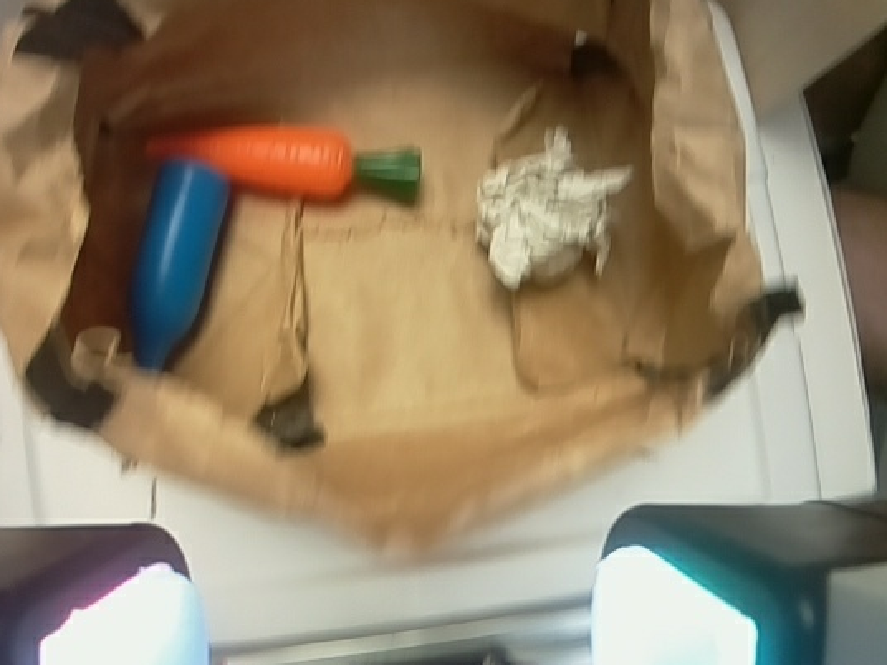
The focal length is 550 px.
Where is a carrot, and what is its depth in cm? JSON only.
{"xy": [280, 159], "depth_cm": 24.3}
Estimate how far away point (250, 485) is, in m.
0.141
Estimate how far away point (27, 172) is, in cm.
16.5
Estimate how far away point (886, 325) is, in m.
0.334
